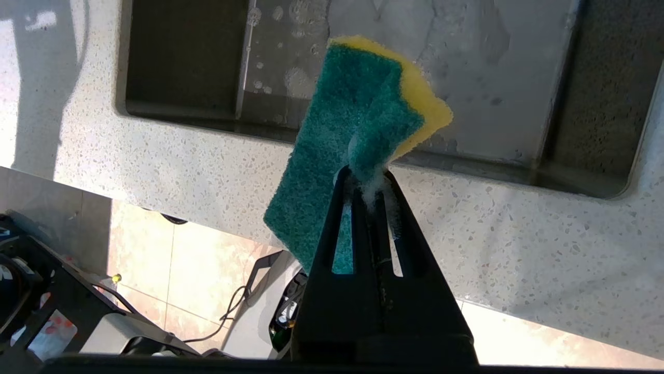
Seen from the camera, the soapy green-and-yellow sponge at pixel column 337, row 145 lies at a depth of 12.0 centimeters.
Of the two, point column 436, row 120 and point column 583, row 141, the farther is point column 583, row 141.
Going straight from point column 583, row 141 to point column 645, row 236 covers 12.1 centimeters.
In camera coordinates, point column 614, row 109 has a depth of 27.1 centimeters.
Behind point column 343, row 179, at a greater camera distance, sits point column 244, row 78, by 43.4 centimeters.
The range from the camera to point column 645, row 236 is 22.7 centimeters.
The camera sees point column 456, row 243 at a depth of 26.8 centimeters.
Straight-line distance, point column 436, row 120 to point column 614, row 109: 27.0 centimeters.
